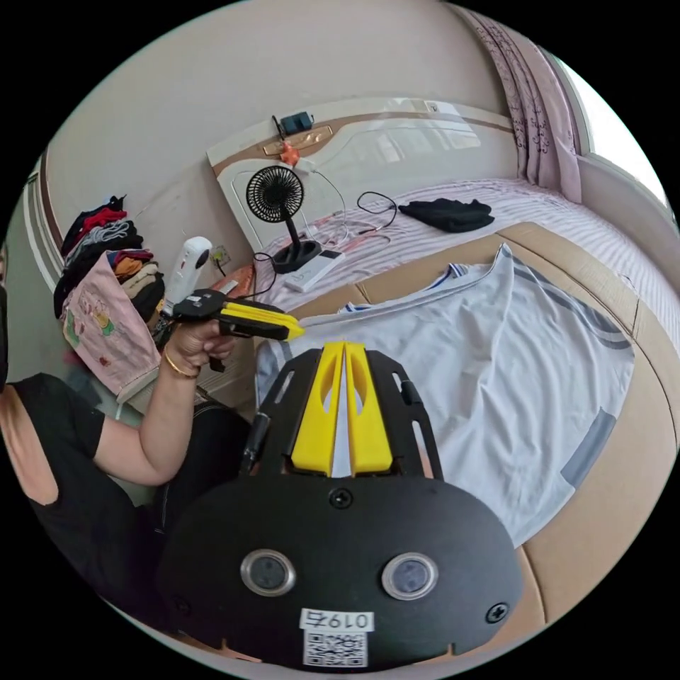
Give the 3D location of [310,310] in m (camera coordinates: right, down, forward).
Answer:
(-0.066, -0.083, 0.433)

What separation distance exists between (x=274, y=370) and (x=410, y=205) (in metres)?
0.858

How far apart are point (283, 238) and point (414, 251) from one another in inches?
23.65

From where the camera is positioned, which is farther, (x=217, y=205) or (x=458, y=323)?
(x=217, y=205)

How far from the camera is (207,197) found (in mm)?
703

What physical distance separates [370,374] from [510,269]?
0.466m

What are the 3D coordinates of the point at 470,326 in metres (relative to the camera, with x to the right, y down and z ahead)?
(0.211, -0.034, 0.282)

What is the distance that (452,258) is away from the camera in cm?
42.6

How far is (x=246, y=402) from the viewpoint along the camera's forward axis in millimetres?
1052

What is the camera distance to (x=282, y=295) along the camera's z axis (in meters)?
0.526

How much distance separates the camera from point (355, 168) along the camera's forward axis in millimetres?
709

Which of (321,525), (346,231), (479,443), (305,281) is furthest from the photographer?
(346,231)

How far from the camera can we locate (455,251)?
17.43 inches

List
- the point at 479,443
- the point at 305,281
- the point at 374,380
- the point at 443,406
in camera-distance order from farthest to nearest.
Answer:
the point at 305,281
the point at 443,406
the point at 479,443
the point at 374,380

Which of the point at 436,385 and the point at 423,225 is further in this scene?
the point at 423,225

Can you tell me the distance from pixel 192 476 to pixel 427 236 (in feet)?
2.821

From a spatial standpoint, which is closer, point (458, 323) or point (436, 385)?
point (436, 385)

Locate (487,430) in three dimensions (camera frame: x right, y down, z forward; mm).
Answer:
(173, 97, 184)

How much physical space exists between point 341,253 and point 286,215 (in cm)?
23.3

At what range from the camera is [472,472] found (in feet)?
0.538

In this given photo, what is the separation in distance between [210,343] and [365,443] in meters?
0.262

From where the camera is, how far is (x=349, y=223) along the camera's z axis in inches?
28.63

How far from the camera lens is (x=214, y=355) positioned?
262 millimetres
